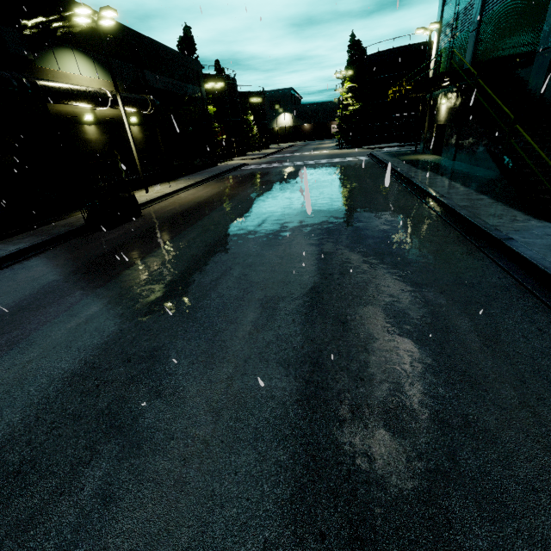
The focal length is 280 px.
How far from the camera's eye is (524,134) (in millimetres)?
8773

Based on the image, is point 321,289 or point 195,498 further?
point 321,289

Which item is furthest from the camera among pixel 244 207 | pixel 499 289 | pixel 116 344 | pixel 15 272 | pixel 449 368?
pixel 244 207

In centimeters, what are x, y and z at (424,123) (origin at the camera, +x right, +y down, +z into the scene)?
(1414, -1438, 2608)

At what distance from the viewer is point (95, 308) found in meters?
6.31

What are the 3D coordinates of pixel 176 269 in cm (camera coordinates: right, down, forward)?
(-281, -16, 784)

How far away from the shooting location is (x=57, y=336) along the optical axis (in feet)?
18.0

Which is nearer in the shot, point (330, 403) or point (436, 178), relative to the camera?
point (330, 403)

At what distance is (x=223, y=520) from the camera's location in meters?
2.58

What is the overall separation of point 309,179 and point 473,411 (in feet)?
62.5

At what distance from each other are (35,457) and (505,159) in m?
14.2

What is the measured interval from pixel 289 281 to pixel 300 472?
4212 millimetres

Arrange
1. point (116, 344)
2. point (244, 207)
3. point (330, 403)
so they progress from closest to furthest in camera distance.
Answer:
1. point (330, 403)
2. point (116, 344)
3. point (244, 207)

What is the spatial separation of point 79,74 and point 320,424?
76.4 ft

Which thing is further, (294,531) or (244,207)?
(244,207)

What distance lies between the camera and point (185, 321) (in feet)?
18.1

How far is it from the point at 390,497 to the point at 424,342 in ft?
7.95

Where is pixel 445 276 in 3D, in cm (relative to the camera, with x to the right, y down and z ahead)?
(379, 3, 613)

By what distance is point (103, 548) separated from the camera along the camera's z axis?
247 cm

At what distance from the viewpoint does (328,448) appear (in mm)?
3074

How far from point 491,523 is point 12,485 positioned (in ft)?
15.7

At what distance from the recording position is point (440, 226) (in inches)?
353

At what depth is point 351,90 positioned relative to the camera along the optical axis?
139ft
